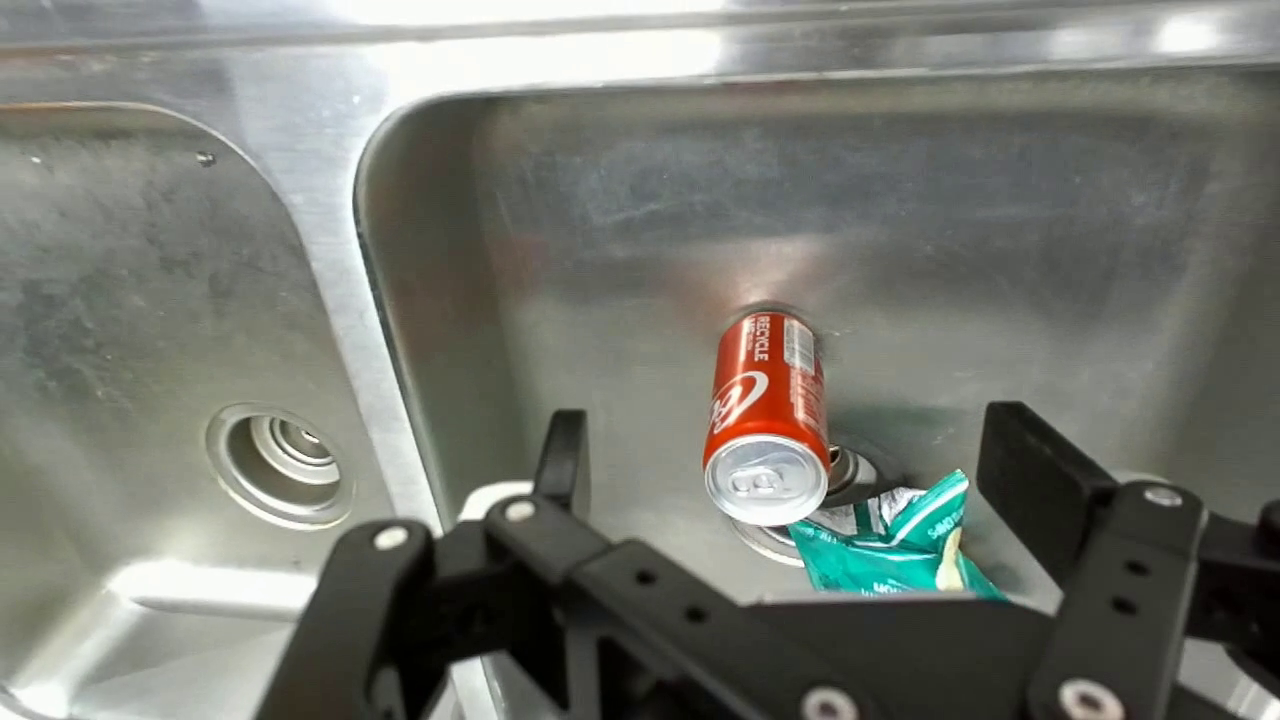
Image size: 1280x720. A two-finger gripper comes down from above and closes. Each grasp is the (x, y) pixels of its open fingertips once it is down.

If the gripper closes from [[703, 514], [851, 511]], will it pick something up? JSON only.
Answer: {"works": false, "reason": "misses"}

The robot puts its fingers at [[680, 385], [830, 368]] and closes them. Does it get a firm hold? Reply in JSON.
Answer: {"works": false, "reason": "slips"}

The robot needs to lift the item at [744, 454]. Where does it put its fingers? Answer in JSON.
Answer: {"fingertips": [[685, 430], [850, 439]]}

